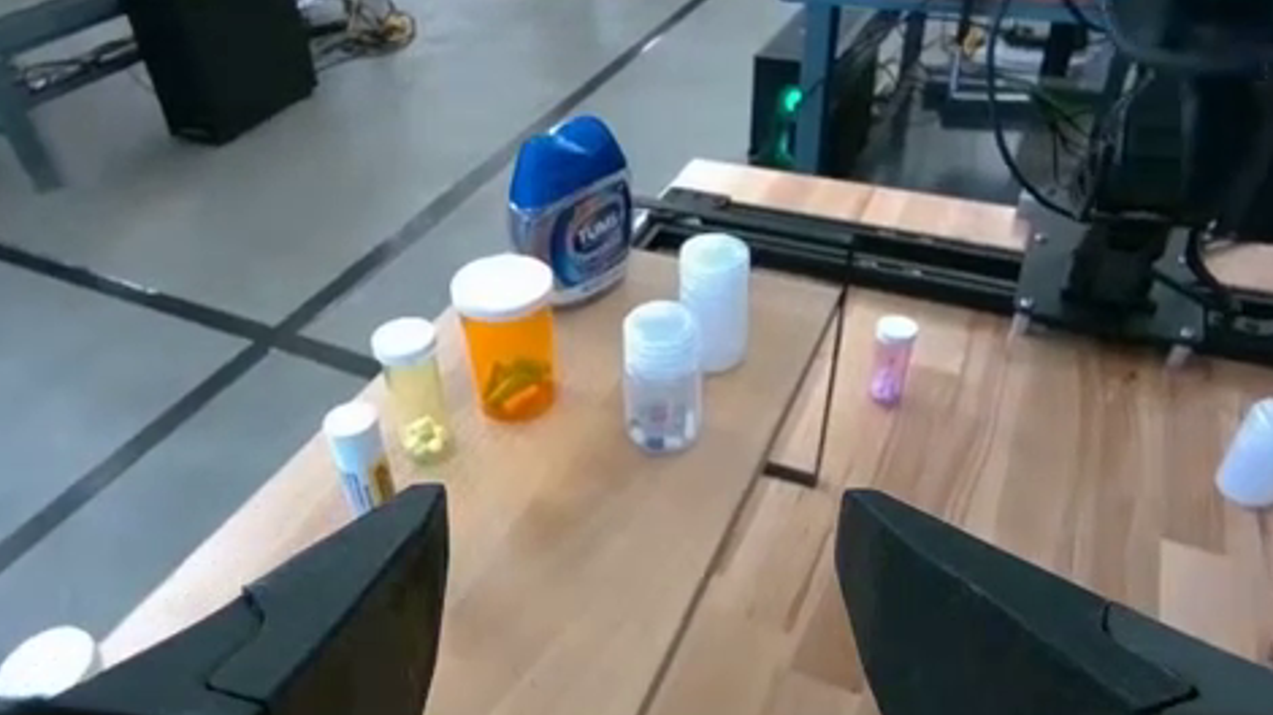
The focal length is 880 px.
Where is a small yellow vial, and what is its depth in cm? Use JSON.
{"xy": [402, 342], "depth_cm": 36.8}
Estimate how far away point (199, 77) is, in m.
2.995
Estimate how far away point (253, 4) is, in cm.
311.3
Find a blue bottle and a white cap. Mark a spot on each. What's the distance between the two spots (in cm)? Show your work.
Blue bottle: at (570, 207), depth ≈ 44.7 cm
White cap: at (499, 288), depth ≈ 38.5 cm
Difference in the image plane ≈ 5.6 cm
Depth difference = 44.7 − 38.5 = 6.2 cm
Total distance = √(difference in the image plane² + depth difference²) = √(5.6² + 6.2²) = 8.4 cm
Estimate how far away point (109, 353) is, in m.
2.200
